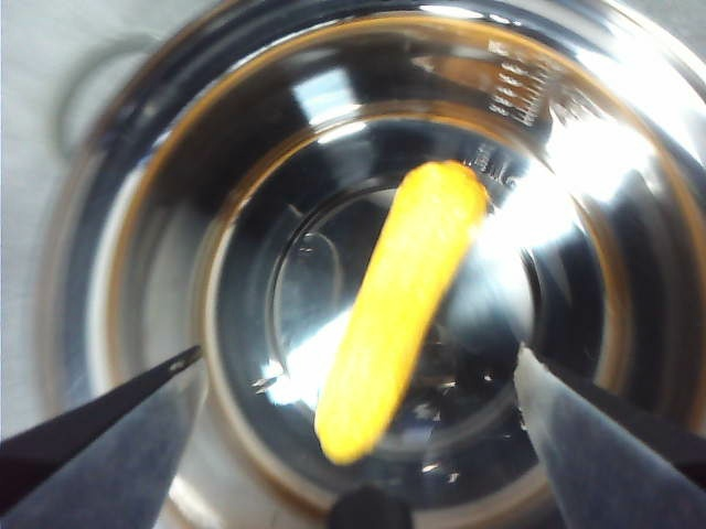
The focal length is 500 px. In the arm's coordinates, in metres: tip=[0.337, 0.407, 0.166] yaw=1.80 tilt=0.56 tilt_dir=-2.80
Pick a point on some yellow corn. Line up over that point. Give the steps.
Yellow corn: pixel (399, 302)
Spot straight below the gripper: (371, 358)
Offset right in the picture ≈ 0.011 m
Offset up in the picture ≈ 0.022 m
Picture right, in the arm's axes = (cos(yaw), sin(yaw)) = (cos(1.80), sin(1.80)) = (-0.227, 0.974)
Picture up, in the arm's axes = (-sin(yaw), cos(yaw)) = (-0.974, -0.227)
Move = offset right × picture right + offset up × picture up = 0.011 × (-0.227, 0.974) + 0.022 × (-0.974, -0.227) = (-0.024, 0.006) m
Goal = tip + move = (0.337, 0.407) + (-0.024, 0.006) = (0.313, 0.413) m
Distance to move = √((-0.024)² + 0.006²) = 0.025 m
Lined up before the move (within 0.02 m)? 0.025 ≥ 0.02, so no
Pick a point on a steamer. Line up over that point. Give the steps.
Steamer: pixel (131, 222)
Spot straight below the gripper: (371, 358)
Offset right in the picture ≈ -0.089 m
Offset up in the picture ≈ 0.049 m
Picture right, in the arm's axes = (cos(yaw), sin(yaw)) = (cos(1.80), sin(1.80)) = (-0.227, 0.974)
Picture up, in the arm's axes = (-sin(yaw), cos(yaw)) = (-0.974, -0.227)
Move = offset right × picture right + offset up × picture up = -0.089 × (-0.227, 0.974) + 0.049 × (-0.974, -0.227) = (-0.028, -0.098) m
Goal = tip + move = (0.337, 0.407) + (-0.028, -0.098) = (0.309, 0.309) m
Distance to move = √((-0.028)² + (-0.098)²) = 0.102 m
Lined up before the move (within 0.02 m)? 0.102 ≥ 0.02, so no
